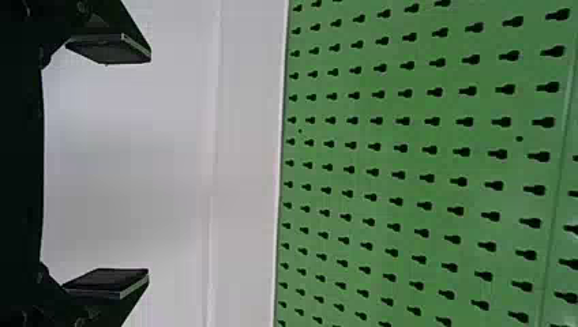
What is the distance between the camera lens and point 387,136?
1.827ft

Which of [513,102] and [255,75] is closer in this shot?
[513,102]

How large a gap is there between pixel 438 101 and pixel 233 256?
0.486 m

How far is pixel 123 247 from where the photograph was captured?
420 mm

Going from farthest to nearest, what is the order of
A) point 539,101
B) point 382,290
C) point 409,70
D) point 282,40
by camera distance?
point 282,40
point 382,290
point 409,70
point 539,101

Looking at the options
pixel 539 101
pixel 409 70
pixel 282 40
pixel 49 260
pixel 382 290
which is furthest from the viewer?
pixel 282 40

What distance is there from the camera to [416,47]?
51.9cm

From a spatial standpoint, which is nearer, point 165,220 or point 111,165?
point 111,165

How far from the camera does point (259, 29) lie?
60.3 cm

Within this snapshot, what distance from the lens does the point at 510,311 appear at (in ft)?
1.506

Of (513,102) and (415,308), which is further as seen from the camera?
(415,308)

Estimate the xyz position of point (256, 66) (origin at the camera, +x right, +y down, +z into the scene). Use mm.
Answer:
(-69, -206, 605)

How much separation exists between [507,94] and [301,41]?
1.336ft

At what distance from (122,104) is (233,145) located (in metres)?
0.215

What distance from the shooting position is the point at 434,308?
1.719 feet

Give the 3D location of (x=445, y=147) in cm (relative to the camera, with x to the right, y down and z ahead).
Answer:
(26.5, -3.2, 50.2)

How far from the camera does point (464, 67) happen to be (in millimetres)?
479

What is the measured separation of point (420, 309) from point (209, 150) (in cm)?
48.5

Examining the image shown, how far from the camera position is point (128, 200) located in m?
0.420

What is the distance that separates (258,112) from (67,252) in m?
0.401

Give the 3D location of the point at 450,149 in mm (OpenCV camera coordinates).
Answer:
(272, -29, 497)

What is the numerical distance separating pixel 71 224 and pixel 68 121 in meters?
0.127

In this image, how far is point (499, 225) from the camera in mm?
461
